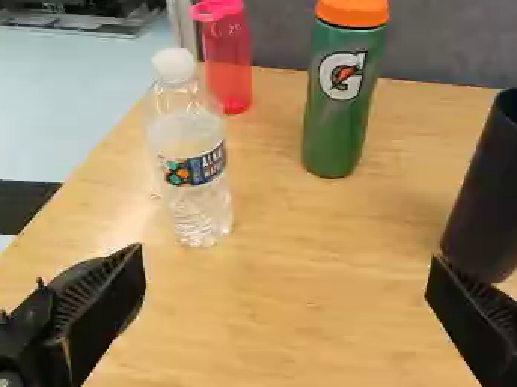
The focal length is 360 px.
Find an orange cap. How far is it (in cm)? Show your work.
Location: (353, 2)
Opposite edges: (317, 0), (388, 0)
Size in the image = 388 - 317 = 71 px
Real size: about 6.5 cm
Distance = focal length * real size / size in the image = 360 * 6.5 / 71 = 33.0 cm
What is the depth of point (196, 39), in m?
0.684
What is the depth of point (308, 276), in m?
0.341
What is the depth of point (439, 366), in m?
0.283
